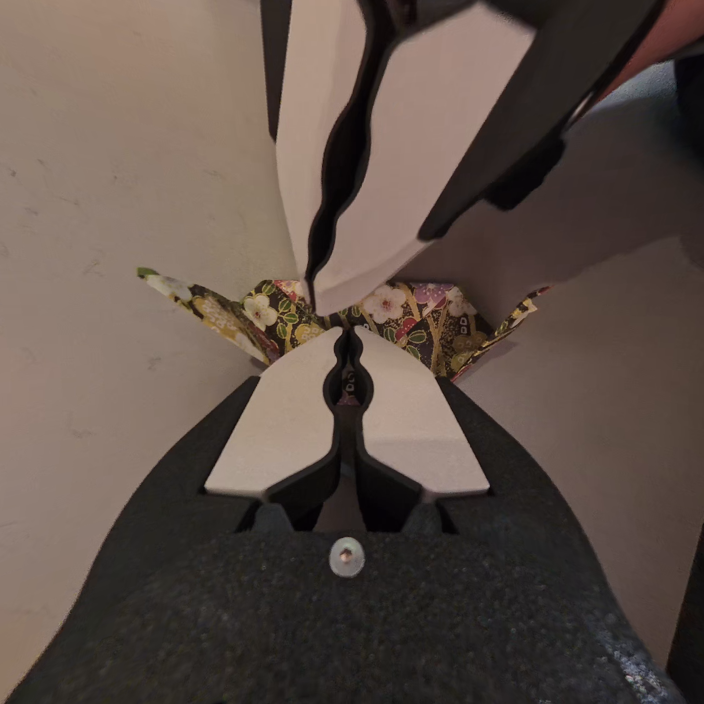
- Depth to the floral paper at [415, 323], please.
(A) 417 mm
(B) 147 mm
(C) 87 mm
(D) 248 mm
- (B) 147 mm
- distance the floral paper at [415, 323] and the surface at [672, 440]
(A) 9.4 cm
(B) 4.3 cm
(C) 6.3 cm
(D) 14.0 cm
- (D) 14.0 cm
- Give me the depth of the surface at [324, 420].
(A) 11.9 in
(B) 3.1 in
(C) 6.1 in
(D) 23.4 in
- (B) 3.1 in
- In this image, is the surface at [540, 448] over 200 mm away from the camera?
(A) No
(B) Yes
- (A) No
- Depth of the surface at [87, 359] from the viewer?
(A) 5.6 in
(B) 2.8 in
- (A) 5.6 in
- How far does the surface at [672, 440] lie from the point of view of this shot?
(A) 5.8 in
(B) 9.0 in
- (A) 5.8 in
